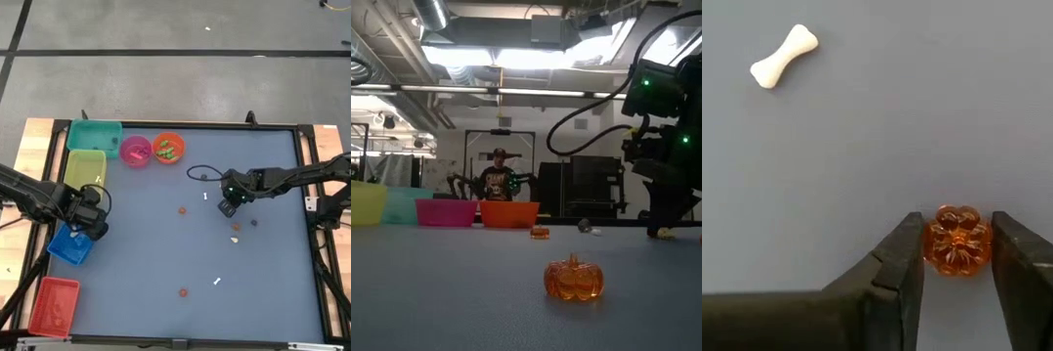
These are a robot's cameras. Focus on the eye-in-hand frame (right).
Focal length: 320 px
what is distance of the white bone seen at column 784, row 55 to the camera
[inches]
Around 4.2 in.
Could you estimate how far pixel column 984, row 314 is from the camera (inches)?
Looks like 3.8 in.
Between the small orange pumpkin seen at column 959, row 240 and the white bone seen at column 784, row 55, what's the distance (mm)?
79 mm
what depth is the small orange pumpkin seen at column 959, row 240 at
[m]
Looks like 0.092 m.
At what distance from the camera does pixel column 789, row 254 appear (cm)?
Looks like 10.7 cm.
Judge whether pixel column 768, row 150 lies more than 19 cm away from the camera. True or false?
false
